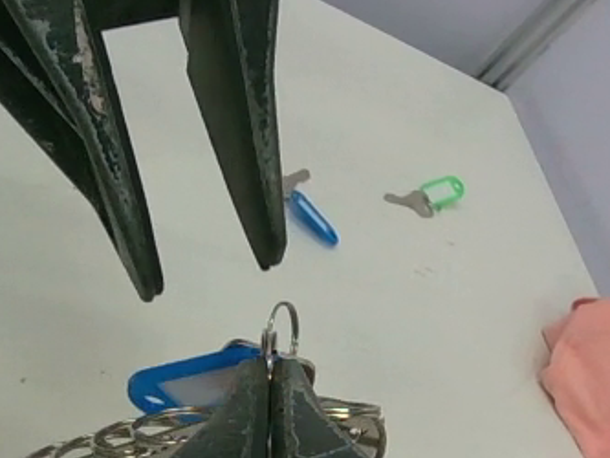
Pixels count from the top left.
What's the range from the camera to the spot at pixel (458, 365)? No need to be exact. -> Close to 50 cm.
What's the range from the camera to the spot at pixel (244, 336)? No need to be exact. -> Close to 41 cm.
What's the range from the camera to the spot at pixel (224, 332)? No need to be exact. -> Close to 40 cm.
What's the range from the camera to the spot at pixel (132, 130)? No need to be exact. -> Close to 46 cm.
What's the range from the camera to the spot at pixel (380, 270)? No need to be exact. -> Close to 52 cm.
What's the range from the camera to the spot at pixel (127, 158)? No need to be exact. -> Close to 14 cm.
